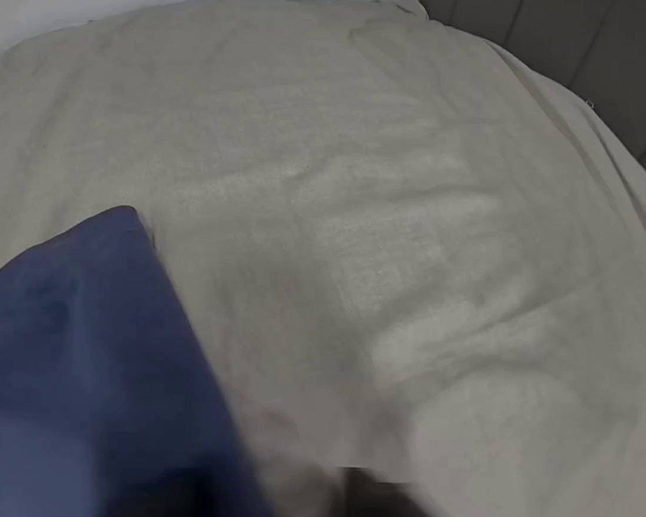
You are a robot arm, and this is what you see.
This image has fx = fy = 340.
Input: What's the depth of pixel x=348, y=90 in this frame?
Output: about 25.5 cm
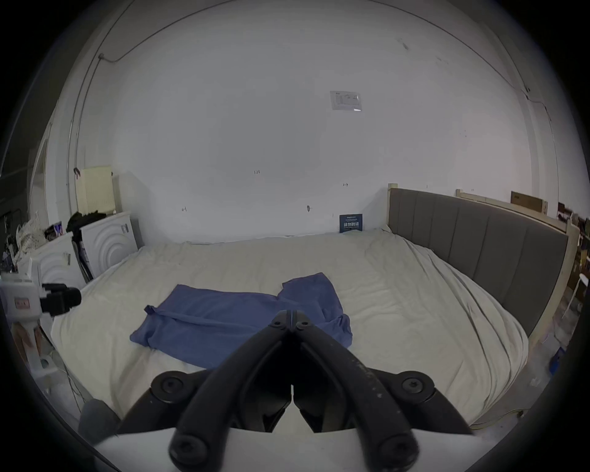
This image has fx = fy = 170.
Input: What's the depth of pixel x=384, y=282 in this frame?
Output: about 55.5 cm
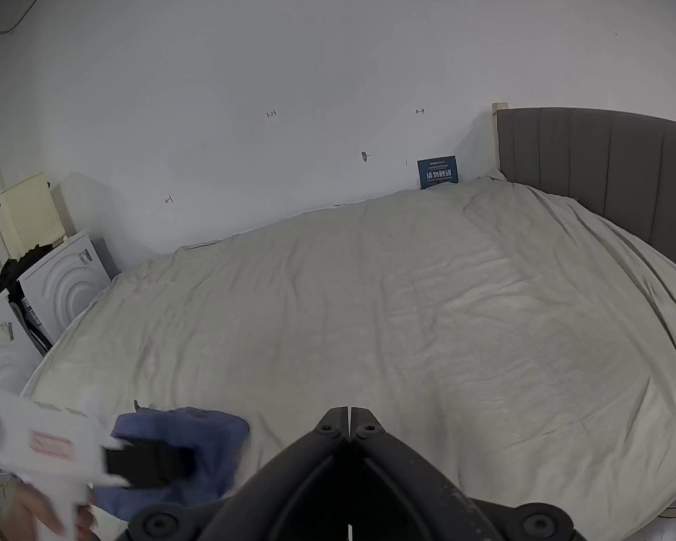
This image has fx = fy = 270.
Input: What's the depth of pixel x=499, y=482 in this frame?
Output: about 17.6 cm
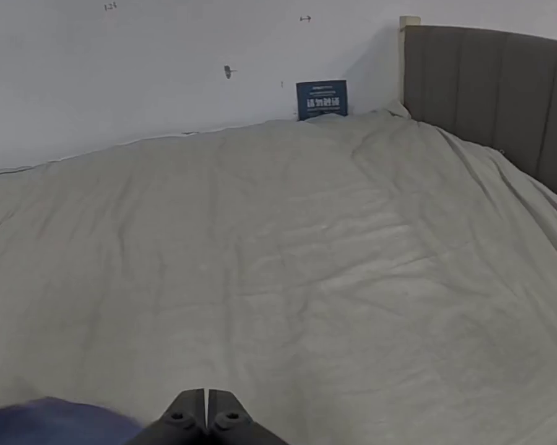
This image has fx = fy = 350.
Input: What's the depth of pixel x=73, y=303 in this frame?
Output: about 39.0 cm
